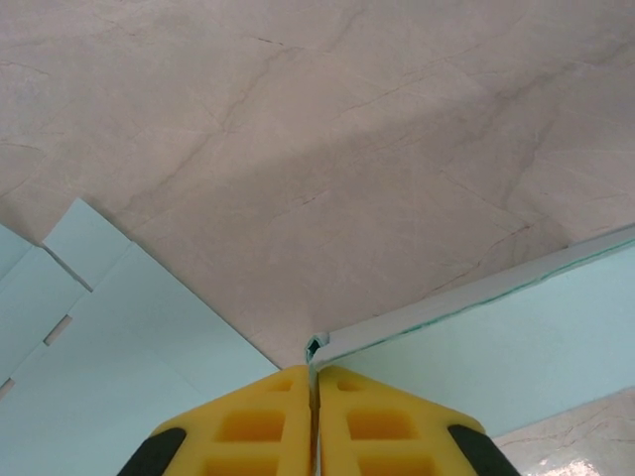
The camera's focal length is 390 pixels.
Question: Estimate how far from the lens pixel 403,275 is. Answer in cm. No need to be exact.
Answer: It's 22 cm away.

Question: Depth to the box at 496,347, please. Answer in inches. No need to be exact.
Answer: It's 4 in away.

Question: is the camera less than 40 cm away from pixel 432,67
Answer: Yes

